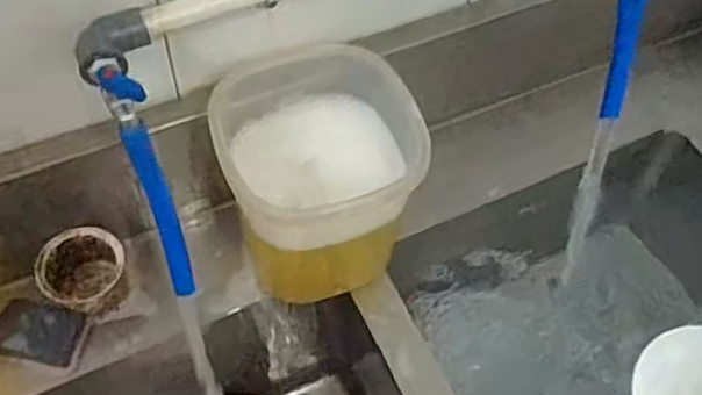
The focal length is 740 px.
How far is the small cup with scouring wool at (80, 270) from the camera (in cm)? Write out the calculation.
Edges: (33, 270), (125, 270)
Actual size ≈ 8.5 cm
Size in pixels = 125 − 33 = 92 px
Distance = focal length × actual size / size in pixels = 740 × 8.5 / 92 = 68.4 cm
